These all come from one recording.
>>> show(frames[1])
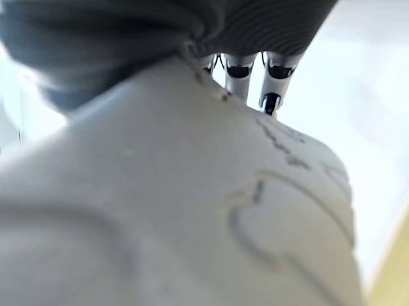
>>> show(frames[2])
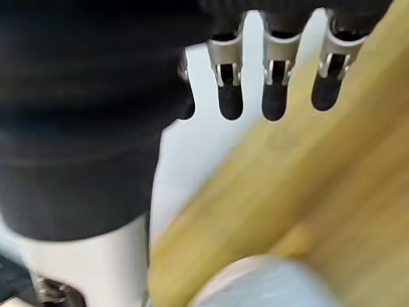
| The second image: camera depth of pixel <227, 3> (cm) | 6.5 |
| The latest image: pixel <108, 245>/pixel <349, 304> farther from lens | pixel <349, 304> |
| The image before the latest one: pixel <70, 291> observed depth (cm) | 3.4 |
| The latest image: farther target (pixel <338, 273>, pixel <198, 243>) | pixel <198, 243> |
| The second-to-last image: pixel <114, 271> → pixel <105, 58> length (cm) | 4.7 |
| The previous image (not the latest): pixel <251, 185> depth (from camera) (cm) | 5.8 |
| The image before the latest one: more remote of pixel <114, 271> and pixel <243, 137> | pixel <243, 137> |
